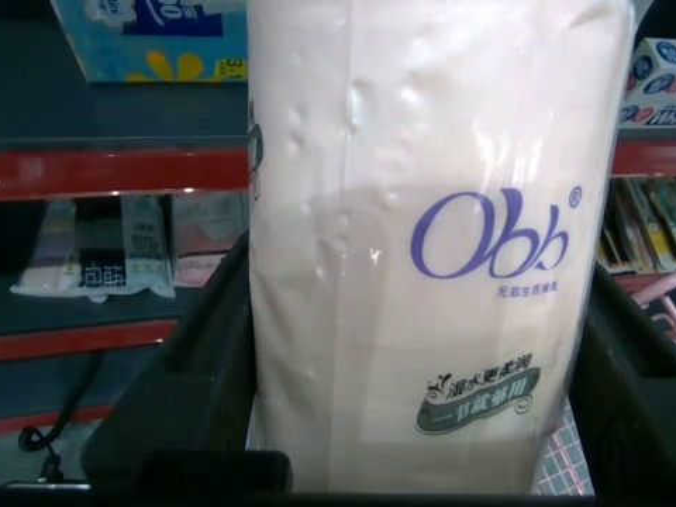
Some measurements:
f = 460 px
### What's the camera depth reading for point [228, 126]?
Looks like 39.4 centimeters.

### For this image, determine the depth of point [69, 440].
That's 103.9 centimeters.

### What's the as-the-crow-flies distance from point [69, 440] to point [44, 437]?
5.0 centimeters or so.

### Which one is closer to the lens, point [44, 437] or point [114, 259], in this image?
Point [114, 259], it seems.

